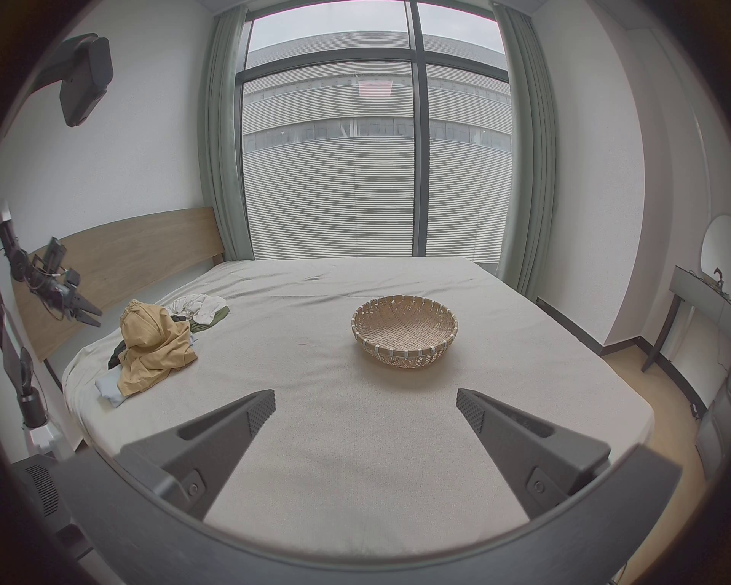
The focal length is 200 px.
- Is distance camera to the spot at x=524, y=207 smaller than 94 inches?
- Yes
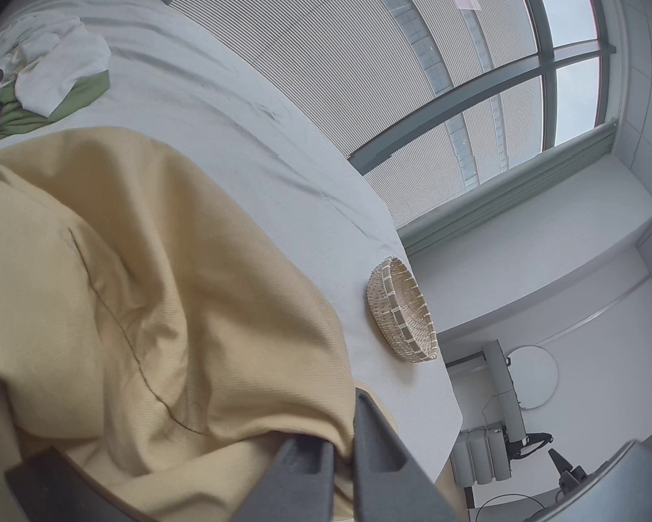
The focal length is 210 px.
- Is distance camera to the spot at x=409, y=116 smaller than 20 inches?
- No
